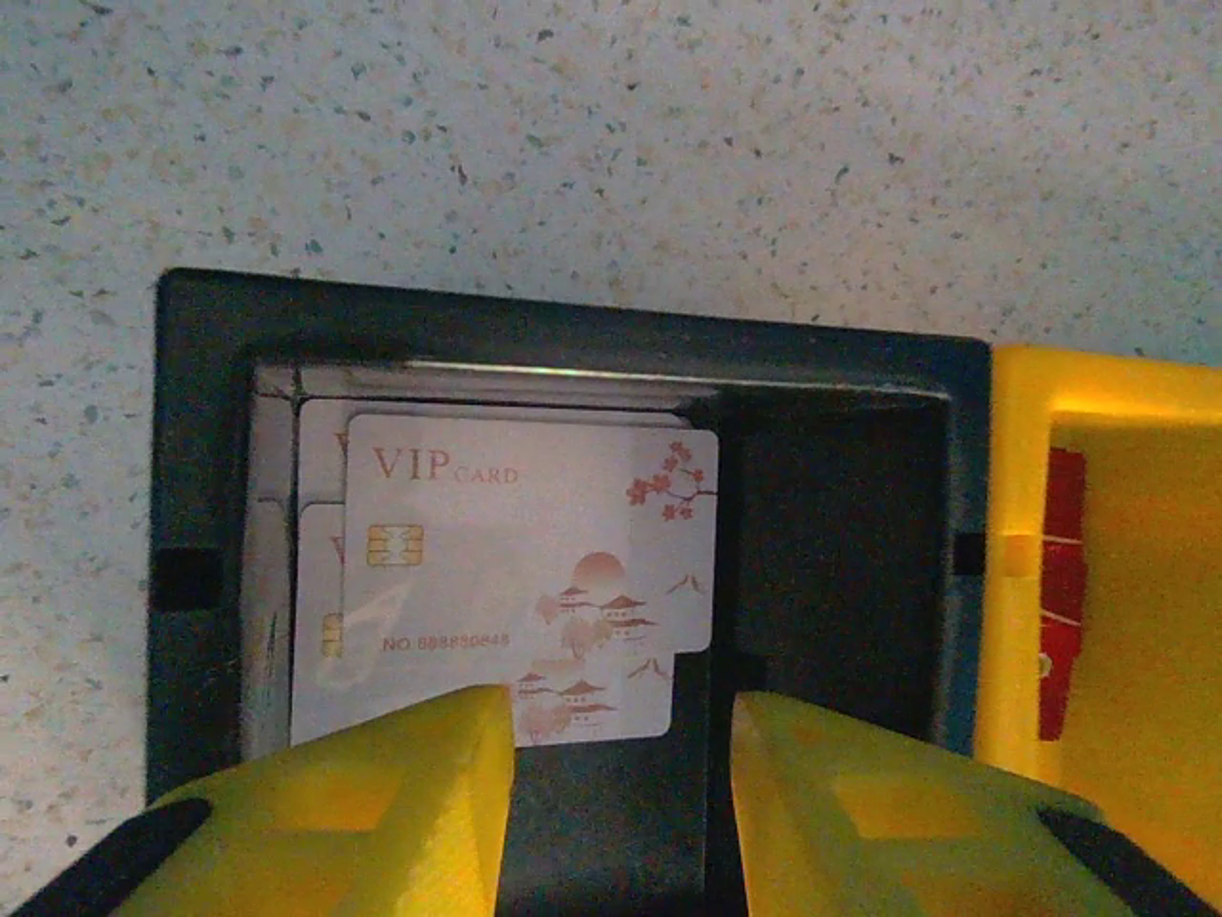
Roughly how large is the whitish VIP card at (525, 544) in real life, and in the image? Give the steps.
True size ≈ 8.5 cm
Endpoints: (346, 537), (712, 553)
Size in pixels = √((712 - 346)² + (553 - 537)²) = 366 px
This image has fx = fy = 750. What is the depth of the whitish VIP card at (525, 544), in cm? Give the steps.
Distance from the camera = focal length × true size / size in pixels = 750 × 8.5 / 366 = 17.4 cm
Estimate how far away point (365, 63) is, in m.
0.16
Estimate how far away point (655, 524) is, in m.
0.18
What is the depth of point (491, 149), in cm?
17.1
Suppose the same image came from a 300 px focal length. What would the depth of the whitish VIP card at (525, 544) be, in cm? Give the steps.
Distance from the camera = focal length × true size / size in pixels = 300 × 8.5 / 366 = 7.0 cm
